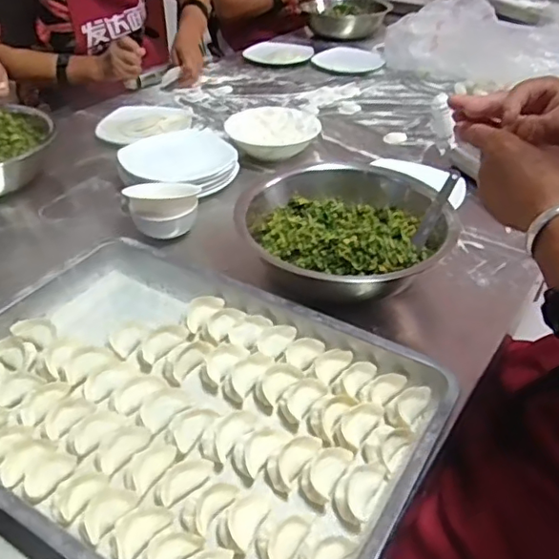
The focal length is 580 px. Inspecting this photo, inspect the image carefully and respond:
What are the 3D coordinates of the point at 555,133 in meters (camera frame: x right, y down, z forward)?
(0.265, -0.141, 0.556)

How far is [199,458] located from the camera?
1.784 feet

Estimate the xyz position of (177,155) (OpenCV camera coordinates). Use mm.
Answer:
(-172, -209, 979)

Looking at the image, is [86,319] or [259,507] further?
[86,319]

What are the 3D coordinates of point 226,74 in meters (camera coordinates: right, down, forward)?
(-0.133, -0.515, 1.457)

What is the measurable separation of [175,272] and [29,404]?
240 millimetres

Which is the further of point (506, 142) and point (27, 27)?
point (27, 27)

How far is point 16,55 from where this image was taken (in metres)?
1.320

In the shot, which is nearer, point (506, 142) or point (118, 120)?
point (506, 142)

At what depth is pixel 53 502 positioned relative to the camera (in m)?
0.510

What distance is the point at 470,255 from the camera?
0.834 meters

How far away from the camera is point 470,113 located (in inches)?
21.88

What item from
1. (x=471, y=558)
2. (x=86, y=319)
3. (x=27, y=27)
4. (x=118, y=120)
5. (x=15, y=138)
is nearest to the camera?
(x=471, y=558)

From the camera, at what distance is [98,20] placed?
144.3 centimetres

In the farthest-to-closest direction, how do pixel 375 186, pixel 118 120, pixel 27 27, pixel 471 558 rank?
pixel 27 27 > pixel 118 120 > pixel 375 186 > pixel 471 558

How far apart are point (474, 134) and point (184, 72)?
3.257 feet

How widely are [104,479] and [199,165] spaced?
23.01 inches

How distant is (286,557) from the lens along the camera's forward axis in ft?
1.527

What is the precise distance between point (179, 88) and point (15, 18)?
15.81 inches

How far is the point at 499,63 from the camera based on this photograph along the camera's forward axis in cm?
134.1

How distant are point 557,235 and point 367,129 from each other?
0.793 m

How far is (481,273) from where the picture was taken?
79.6 cm

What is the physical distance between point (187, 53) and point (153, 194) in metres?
0.668
